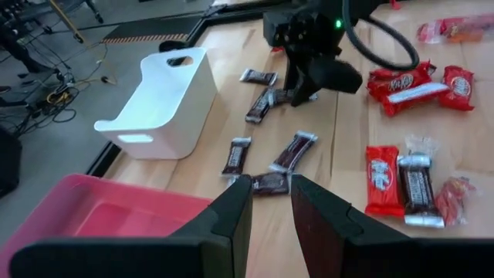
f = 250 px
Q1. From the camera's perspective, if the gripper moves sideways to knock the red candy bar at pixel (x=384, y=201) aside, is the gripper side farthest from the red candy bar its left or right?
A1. Left.

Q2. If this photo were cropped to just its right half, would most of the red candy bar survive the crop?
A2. Yes.

